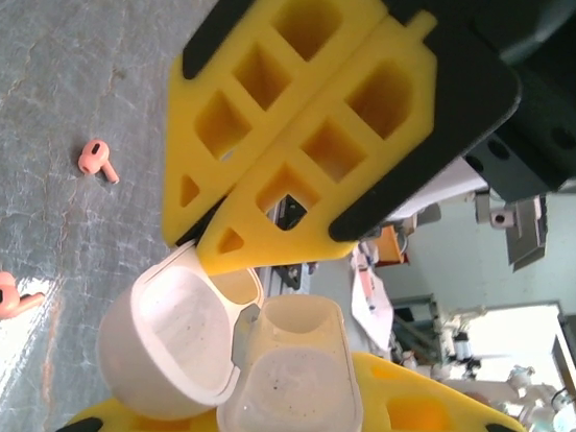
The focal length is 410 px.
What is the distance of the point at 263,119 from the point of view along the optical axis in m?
0.076

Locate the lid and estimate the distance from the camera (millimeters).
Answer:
[167, 338], 56 millimeters

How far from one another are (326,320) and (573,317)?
4.328 m

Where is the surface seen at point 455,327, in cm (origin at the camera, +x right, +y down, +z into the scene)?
(137.5, 91.2, 334.1)

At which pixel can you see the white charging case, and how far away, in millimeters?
(289,391), 58 millimeters

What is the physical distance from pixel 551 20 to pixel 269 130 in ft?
0.157

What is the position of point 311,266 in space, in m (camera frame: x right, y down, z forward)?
(0.037, 0.079, 0.637)

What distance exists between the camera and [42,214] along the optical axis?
0.229 metres

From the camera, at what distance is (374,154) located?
7.1 cm

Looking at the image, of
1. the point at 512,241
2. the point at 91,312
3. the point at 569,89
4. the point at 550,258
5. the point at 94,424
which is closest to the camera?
the point at 94,424

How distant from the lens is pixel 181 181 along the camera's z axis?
0.083 metres

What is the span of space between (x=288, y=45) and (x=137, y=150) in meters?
0.268

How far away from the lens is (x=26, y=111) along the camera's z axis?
9.14 inches

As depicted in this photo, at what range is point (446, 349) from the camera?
11.075 ft

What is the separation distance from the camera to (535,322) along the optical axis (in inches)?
140.63

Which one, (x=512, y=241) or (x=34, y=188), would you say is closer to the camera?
(x=34, y=188)

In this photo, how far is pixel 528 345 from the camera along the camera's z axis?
358.4cm

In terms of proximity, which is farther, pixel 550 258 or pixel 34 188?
pixel 550 258

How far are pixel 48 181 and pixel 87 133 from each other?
1.94 inches
